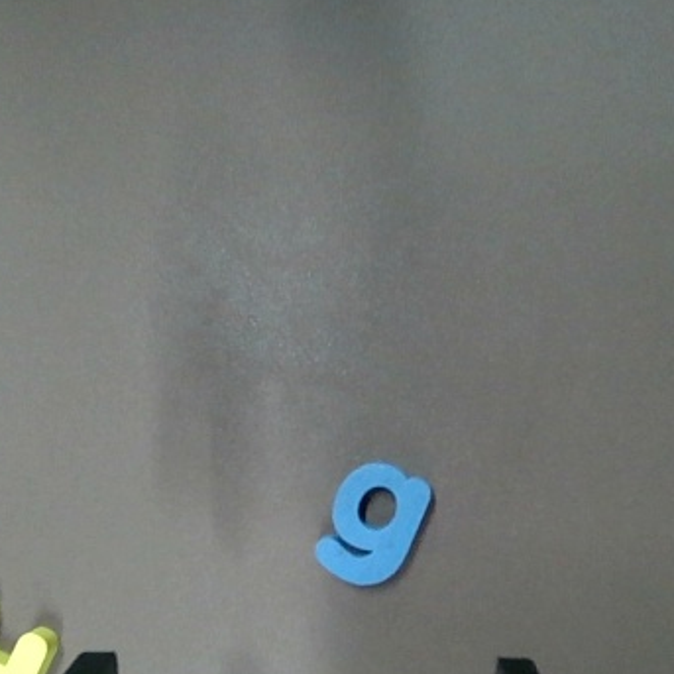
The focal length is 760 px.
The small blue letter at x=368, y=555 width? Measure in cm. 2.4 centimetres
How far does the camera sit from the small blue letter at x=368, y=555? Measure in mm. 204 millimetres
